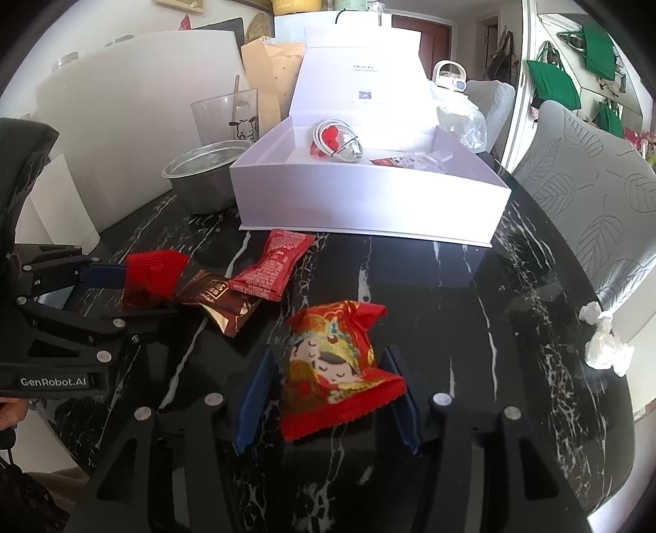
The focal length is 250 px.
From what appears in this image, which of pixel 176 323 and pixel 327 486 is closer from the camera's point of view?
pixel 327 486

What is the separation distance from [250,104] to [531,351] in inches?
13.95

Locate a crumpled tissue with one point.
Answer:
(603, 340)

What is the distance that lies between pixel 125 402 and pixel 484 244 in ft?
0.96

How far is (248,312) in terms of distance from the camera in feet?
0.46

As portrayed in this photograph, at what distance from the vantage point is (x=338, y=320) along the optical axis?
108 millimetres

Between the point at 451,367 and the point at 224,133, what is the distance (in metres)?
0.31

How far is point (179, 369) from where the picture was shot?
12.1cm

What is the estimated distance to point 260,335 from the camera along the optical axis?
0.14 metres

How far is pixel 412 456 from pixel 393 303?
0.298 feet

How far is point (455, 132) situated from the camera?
12.71 inches

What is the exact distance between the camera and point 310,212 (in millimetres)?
188

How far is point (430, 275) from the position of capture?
0.17 m

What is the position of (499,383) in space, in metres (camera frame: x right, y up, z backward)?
(0.099, -0.057, -0.111)

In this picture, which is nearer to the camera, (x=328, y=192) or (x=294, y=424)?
(x=294, y=424)

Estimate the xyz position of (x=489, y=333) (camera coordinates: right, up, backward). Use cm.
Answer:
(10.3, -3.2, -13.4)

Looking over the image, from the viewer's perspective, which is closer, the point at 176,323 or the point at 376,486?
the point at 376,486

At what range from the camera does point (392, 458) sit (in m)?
0.09
